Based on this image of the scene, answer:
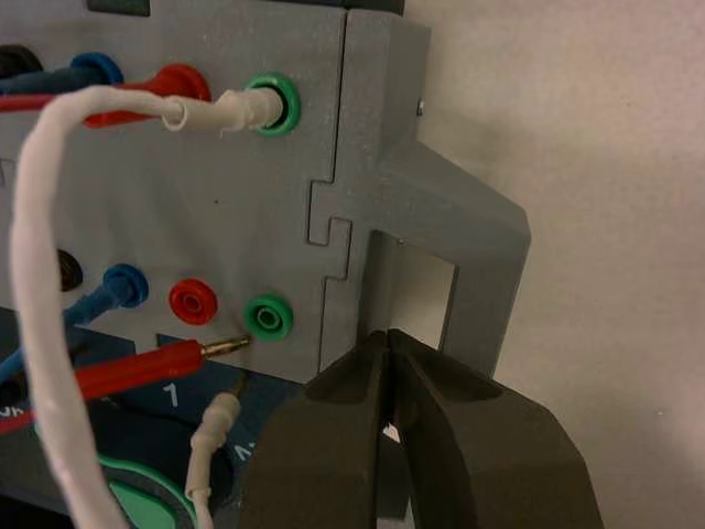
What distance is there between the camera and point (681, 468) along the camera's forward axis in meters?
0.182

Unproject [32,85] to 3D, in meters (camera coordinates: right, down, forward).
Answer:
(-0.064, -0.036, 0.093)

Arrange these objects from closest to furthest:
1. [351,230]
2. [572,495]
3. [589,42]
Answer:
[572,495], [351,230], [589,42]

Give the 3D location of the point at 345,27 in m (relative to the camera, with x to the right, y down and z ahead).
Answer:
(-0.001, -0.048, 0.095)

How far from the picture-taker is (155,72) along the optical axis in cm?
10.8

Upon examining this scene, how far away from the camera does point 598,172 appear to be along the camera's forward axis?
14.9 centimetres

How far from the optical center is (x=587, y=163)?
0.487 feet

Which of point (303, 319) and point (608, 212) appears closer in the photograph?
point (303, 319)

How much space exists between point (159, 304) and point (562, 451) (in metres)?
0.113

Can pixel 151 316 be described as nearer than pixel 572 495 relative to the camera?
No

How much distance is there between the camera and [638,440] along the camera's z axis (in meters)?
0.182

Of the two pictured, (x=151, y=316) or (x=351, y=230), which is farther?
(x=151, y=316)

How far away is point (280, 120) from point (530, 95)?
86 millimetres

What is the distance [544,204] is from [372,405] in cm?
10.4

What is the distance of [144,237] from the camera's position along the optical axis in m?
0.129

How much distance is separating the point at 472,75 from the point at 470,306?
0.265 feet

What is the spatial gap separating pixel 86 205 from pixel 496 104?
4.99 inches

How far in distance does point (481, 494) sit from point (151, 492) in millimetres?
119

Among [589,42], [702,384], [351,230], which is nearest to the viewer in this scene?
[351,230]

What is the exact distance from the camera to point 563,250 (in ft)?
0.529

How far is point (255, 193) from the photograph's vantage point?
115 mm

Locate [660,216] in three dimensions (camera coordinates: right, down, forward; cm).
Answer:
(9.9, -1.5, 14.9)

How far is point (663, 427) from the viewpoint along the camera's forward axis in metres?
0.177
